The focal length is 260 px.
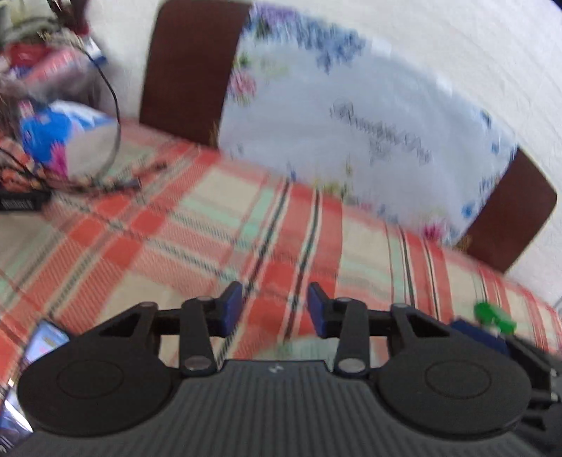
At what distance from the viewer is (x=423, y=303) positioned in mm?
282

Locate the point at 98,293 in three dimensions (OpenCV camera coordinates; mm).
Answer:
(-146, 55, 178)

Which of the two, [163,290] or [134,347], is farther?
[163,290]

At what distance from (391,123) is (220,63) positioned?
249 mm

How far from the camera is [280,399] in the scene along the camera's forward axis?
0.155ft

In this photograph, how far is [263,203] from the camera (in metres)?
0.333

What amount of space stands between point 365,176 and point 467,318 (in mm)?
267

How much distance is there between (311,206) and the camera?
1.178 ft

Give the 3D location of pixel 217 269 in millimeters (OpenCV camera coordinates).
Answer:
(-53, 40, 238)

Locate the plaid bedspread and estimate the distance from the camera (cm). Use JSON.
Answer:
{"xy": [197, 225], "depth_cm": 27.0}

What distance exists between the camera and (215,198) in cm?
31.0

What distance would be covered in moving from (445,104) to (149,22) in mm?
454

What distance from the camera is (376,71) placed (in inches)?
10.96

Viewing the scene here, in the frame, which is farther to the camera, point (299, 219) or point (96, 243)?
point (299, 219)

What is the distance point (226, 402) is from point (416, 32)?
41.5 cm

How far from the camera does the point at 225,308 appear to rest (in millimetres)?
102

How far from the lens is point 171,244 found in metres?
0.242

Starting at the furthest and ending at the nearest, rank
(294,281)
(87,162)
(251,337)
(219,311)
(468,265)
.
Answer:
(468,265) > (87,162) > (294,281) > (251,337) > (219,311)
